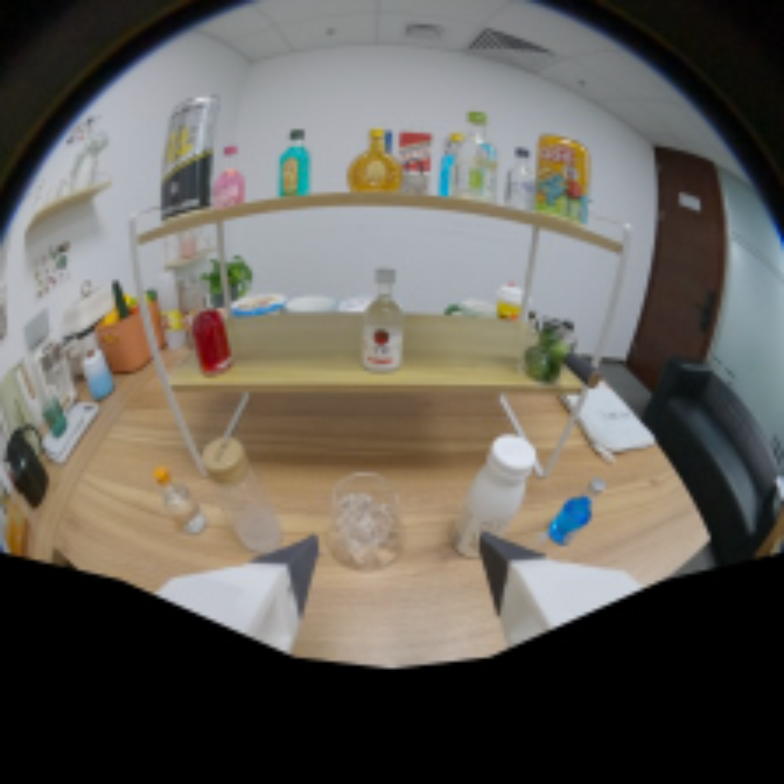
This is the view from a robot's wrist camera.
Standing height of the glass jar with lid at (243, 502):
144 mm.
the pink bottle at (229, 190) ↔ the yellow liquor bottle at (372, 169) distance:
176 mm.
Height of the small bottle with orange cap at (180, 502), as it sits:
97 mm.
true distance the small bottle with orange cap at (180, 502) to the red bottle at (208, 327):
193 mm.
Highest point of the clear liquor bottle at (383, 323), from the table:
253 mm.
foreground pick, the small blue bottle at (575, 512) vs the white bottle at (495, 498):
The white bottle.
